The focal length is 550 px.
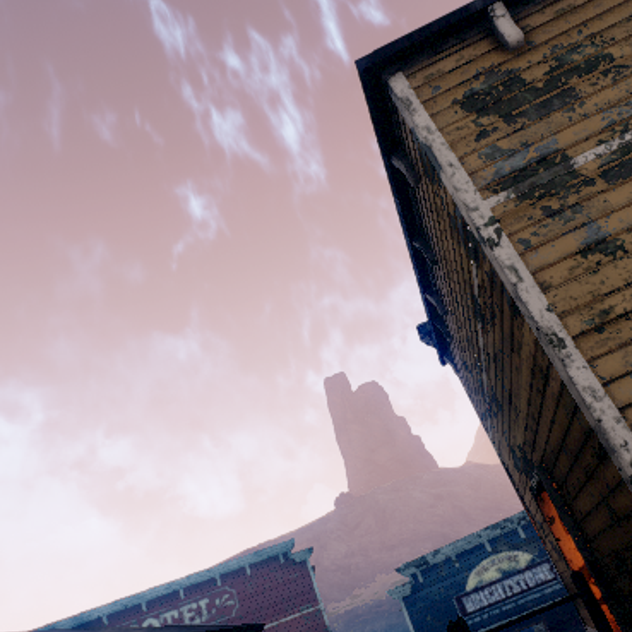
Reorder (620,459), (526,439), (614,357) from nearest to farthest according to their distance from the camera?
(620,459)
(614,357)
(526,439)

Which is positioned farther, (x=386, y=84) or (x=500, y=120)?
(x=386, y=84)

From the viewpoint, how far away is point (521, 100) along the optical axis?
5311mm

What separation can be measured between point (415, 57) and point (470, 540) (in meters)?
23.4

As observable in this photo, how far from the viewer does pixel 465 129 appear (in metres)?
5.36

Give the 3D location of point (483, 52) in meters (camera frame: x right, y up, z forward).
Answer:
(1.74, 2.64, 5.73)

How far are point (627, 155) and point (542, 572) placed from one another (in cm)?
2330

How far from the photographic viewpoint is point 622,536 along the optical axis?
4389 mm

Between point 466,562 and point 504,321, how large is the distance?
74.5 ft

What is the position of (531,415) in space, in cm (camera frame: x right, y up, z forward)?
(251, -116, 605)

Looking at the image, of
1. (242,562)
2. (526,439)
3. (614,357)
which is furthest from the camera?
(242,562)

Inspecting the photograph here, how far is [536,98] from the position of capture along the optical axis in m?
5.25

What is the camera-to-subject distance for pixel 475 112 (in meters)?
5.42

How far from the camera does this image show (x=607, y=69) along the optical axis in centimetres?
518

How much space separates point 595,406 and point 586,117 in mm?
2752

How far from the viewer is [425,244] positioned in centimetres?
828

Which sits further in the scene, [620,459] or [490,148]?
[490,148]

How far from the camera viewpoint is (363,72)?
232 inches

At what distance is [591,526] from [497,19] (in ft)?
17.4

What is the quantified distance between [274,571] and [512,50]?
1175 inches

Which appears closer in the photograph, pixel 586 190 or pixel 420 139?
pixel 586 190

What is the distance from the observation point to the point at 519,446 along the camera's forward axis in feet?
25.7

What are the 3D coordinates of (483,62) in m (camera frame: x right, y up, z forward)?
(1.72, 2.51, 5.68)
